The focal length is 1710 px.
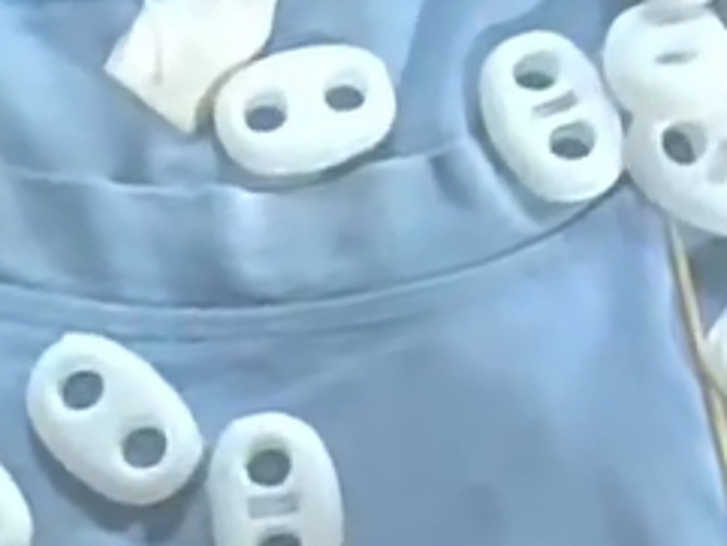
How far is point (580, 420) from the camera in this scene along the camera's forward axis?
8.04 inches

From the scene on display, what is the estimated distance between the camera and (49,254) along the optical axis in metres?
0.21

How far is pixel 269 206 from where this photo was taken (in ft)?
0.68

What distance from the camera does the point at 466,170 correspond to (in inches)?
8.21

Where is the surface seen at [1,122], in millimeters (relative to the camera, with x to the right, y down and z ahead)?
(-46, -19, 214)

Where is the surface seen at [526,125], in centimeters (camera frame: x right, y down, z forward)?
(2.0, -1.8, 20.9)

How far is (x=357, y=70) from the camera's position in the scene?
213mm

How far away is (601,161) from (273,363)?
47 mm

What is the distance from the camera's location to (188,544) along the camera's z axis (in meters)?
0.20

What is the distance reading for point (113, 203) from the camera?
20.9 cm

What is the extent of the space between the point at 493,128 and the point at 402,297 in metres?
0.02

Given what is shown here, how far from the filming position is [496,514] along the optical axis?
0.20 metres

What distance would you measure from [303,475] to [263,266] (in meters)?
0.03

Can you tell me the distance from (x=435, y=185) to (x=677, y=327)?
0.111 feet

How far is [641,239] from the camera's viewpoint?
8.23 inches

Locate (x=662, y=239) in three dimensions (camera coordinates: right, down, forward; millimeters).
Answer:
(36, -4, 210)
